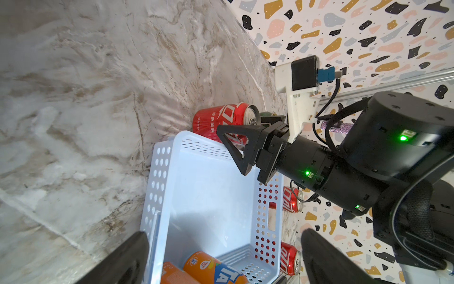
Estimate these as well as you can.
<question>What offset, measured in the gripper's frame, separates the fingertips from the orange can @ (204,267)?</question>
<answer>31 millimeters to the left, then 183 millimeters down, then 82 millimeters forward.</answer>
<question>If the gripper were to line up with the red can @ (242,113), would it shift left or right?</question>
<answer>Right.</answer>
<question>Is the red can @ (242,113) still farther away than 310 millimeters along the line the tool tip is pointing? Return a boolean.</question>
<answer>False</answer>
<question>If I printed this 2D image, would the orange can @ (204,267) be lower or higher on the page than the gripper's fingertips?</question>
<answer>Lower.</answer>
